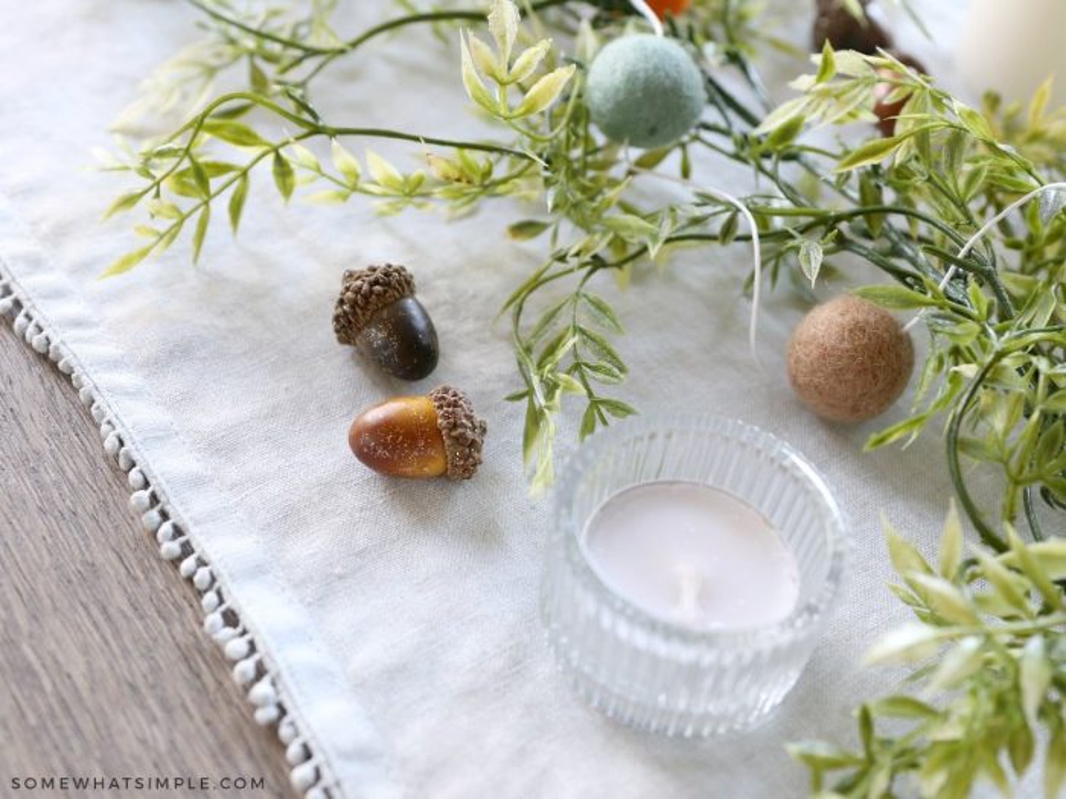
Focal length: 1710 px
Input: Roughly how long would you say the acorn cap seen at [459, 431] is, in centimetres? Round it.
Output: The longest measurement of the acorn cap seen at [459, 431] is around 2 cm.
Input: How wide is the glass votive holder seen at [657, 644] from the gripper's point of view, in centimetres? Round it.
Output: A gripper closing on the glass votive holder seen at [657, 644] needs an opening of about 6 cm.
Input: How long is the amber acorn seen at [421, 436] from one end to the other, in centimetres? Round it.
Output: Measured along its longest side, the amber acorn seen at [421, 436] is about 3 cm.
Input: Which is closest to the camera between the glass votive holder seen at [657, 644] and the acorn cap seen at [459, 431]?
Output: Of the glass votive holder seen at [657, 644] and the acorn cap seen at [459, 431], nearest the camera position is the glass votive holder.
